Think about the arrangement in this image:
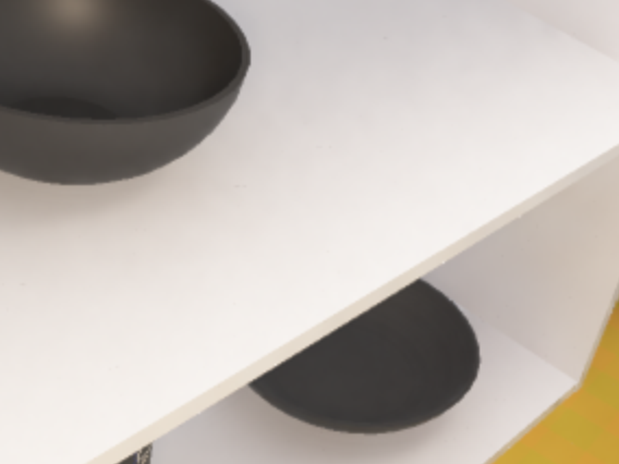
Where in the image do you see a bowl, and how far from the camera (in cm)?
(57, 62), 52.9 cm

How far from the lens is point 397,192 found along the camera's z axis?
0.515 metres

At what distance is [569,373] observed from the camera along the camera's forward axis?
0.754 m

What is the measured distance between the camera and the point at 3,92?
1.687 feet

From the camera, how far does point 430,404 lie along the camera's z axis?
2.288 feet

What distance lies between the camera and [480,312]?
78.7 centimetres

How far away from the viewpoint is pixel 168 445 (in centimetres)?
66.1
